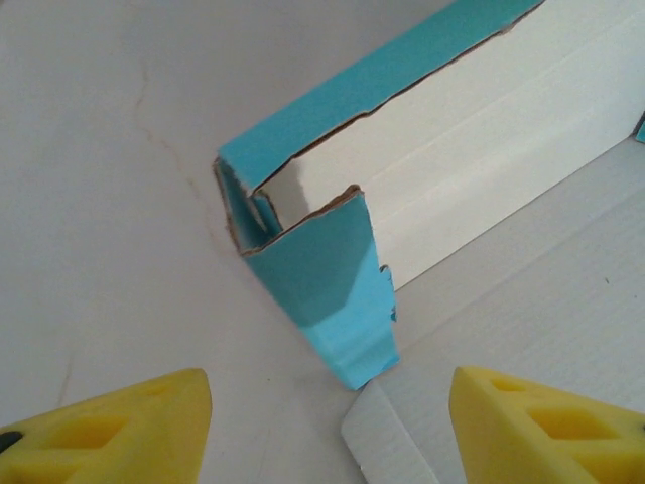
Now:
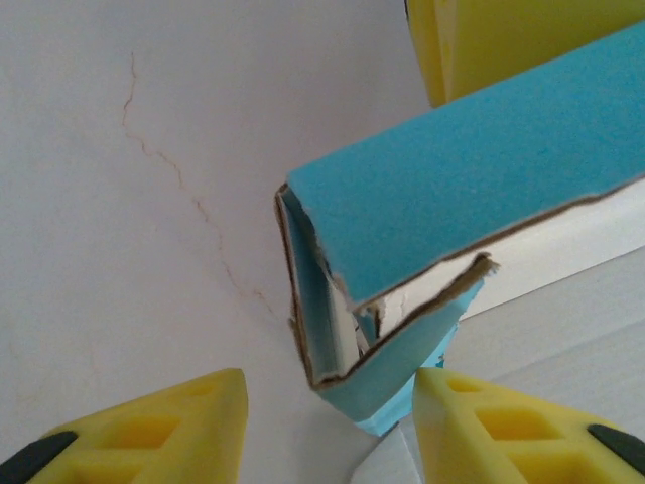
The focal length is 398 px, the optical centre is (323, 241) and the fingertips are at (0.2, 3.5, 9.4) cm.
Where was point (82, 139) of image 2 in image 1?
[101, 132]
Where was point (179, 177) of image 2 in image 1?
[177, 161]
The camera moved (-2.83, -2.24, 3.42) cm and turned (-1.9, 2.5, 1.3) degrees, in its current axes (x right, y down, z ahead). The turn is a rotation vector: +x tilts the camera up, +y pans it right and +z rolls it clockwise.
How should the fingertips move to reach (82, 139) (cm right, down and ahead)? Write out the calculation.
In image 1: (101, 132)
Lens distortion: small
With the camera's turn undone = (101, 132) rotated by (1.9, -2.5, -1.3) degrees = (73, 120)
Disparity in y = 120 − 139 = -19 px
Pixels from centre = 120 − 241 = -121 px
Depth = (focal length × move down − pixels from centre × move ahead) / disparity = (398 × (-2.24) − (-121) × 3.42) / (-19) = (-891.52 − (-413.82)) / (-19) = -477.7 / (-19) = 25.1 cm
Right of the camera ≈ -15.4 cm
Down from the camera ≈ -6.5 cm
Offset = (right, down, depth) − fingertips = (-15.4, -6.5, 25.1) − (0.2, 3.5, 9.4) = (-15.6, -10.0, 15.7) cm
Would closing now pinch that exact spot? no
